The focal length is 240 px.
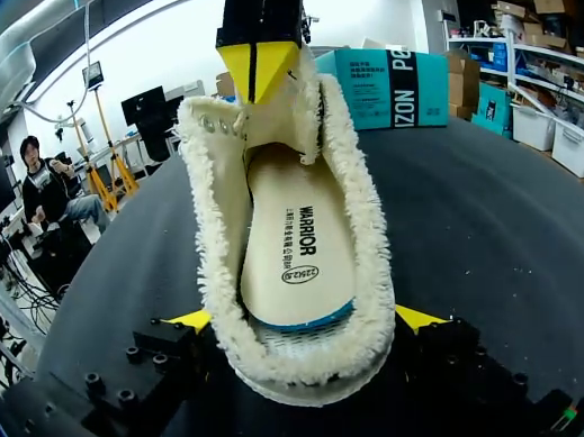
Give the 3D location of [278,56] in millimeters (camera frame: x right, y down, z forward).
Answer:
(-8, -84, 101)

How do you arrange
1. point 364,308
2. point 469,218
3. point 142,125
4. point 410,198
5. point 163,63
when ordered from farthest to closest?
point 163,63 → point 142,125 → point 410,198 → point 469,218 → point 364,308

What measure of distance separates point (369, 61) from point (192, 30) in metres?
3.652

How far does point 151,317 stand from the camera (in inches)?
4.82

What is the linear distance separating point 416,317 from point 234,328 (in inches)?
2.92

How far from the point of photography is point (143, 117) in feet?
7.451

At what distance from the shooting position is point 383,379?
7.8cm

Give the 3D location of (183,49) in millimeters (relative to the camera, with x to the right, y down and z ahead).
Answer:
(-1621, -2467, 2552)

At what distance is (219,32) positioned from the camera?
99 mm

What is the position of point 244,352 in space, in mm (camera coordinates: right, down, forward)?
(-14, 38, 60)

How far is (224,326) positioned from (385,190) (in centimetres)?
18.1

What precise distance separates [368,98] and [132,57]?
13.057 ft

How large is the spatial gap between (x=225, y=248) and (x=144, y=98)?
3.178m

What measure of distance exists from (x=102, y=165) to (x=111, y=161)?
0.240 metres

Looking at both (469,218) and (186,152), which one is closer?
(186,152)

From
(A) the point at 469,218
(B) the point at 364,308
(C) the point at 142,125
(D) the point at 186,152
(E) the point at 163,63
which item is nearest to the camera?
(B) the point at 364,308

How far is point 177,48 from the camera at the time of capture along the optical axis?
2.511m

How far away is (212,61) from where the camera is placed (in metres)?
2.743

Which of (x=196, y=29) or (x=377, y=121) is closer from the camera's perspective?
(x=377, y=121)

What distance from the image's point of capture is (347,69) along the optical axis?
1.043 feet

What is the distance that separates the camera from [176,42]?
8.048 ft

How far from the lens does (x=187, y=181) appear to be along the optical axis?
307mm
